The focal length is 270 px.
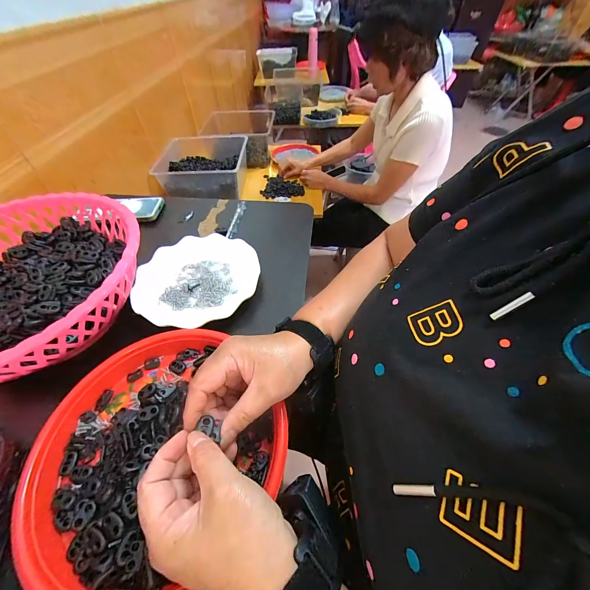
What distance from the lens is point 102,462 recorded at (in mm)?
266

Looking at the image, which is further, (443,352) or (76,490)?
(76,490)

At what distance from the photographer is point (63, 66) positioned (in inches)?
22.47

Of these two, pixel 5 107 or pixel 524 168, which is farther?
pixel 5 107

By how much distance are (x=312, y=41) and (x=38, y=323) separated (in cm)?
235.4

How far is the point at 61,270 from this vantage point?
34.6 cm

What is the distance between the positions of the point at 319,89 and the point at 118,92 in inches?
49.34

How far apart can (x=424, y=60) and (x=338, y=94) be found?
1141mm

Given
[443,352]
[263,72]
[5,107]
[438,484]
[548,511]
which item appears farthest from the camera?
[263,72]

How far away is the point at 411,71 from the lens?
2.346 ft

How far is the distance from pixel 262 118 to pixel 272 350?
1.415m

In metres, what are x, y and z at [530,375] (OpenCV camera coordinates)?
(0.136, 0.047, 0.154)

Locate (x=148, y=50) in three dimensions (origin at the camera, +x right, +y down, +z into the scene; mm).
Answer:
(-445, -743, 806)

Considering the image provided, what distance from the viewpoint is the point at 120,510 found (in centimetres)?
22.9

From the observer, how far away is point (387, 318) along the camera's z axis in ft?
0.731

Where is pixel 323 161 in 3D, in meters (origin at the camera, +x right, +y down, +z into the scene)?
(0.116, -0.544, 1.081)

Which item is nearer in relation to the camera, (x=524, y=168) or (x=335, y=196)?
(x=524, y=168)

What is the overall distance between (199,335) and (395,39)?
2.700ft

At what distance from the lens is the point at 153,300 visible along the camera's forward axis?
39.3 cm

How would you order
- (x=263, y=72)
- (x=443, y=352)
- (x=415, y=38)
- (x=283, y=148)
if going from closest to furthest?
(x=443, y=352), (x=415, y=38), (x=283, y=148), (x=263, y=72)

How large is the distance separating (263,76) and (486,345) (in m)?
2.762

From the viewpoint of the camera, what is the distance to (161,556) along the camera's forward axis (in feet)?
0.529

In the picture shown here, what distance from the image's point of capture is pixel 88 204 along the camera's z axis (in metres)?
0.405
